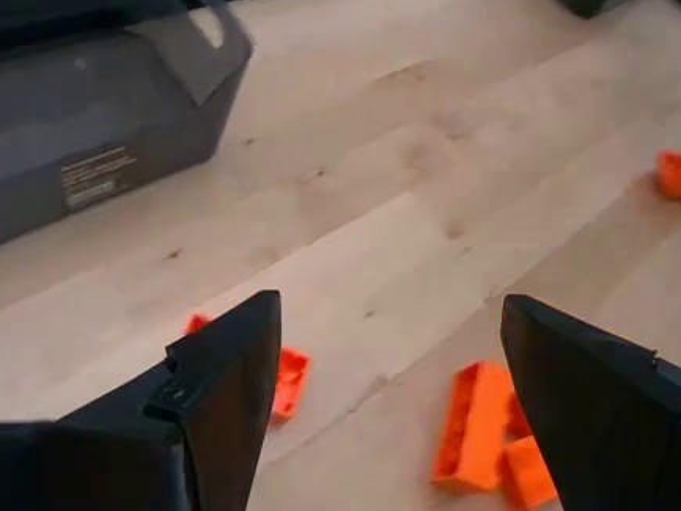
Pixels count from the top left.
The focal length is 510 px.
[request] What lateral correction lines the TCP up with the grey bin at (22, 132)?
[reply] 20.2 centimeters to the left
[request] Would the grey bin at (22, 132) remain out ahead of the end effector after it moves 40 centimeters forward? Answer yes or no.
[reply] No
